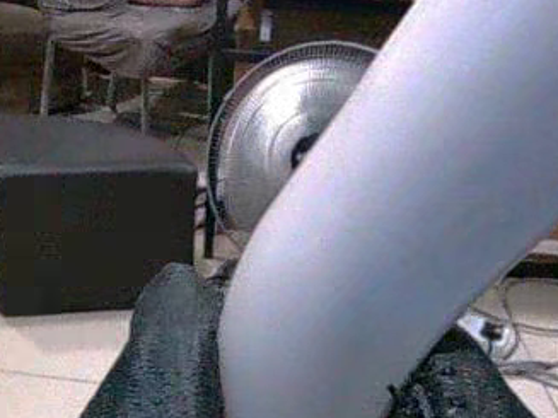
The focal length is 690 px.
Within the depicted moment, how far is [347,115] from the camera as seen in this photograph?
0.072 m

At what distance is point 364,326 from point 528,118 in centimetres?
2.4

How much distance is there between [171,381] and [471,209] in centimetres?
3.2

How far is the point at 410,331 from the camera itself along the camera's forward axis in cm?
6.7

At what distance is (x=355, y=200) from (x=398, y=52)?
0.049 ft

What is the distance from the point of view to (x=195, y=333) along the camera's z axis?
0.074m

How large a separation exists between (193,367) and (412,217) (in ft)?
0.084

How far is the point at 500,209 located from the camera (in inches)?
2.52

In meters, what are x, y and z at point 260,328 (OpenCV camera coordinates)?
(-0.002, 0.012, 0.070)

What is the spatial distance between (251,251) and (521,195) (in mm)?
28

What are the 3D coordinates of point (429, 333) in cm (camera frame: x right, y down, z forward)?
(1.4, 1.2, 6.7)

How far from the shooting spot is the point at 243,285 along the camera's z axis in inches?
2.90

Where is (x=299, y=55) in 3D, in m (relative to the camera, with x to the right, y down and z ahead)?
(0.035, -0.269, 1.246)

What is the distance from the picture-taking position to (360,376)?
0.222ft

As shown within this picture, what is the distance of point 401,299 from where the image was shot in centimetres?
6.6

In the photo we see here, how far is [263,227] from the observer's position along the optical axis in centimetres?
7.5

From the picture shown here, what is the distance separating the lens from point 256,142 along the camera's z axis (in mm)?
1227
